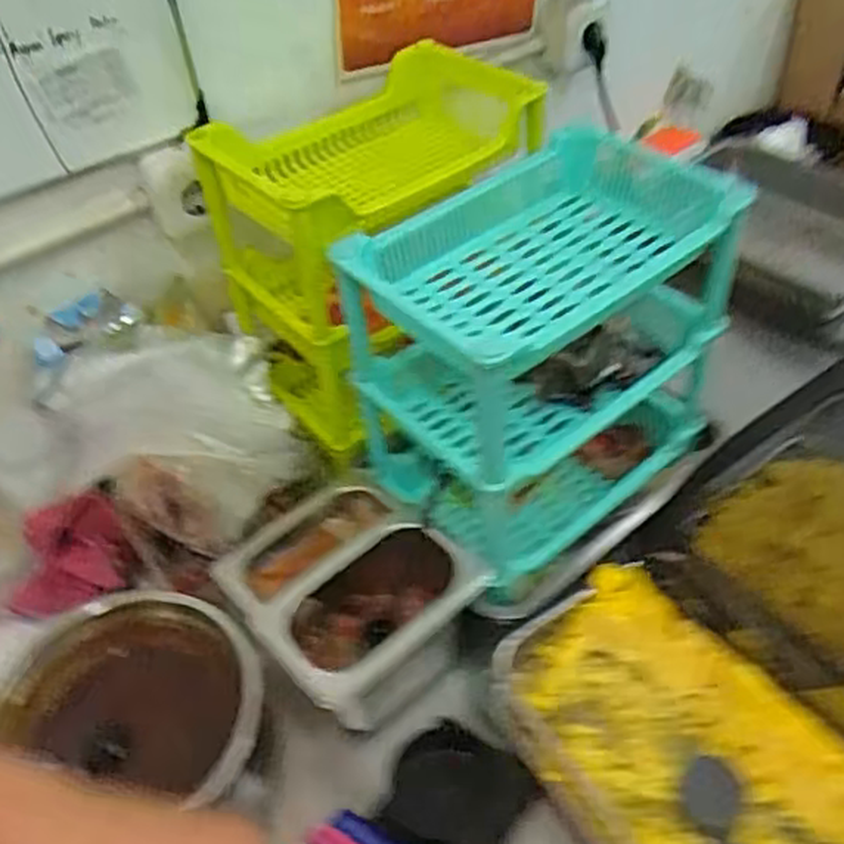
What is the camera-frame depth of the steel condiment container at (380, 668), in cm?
76.3
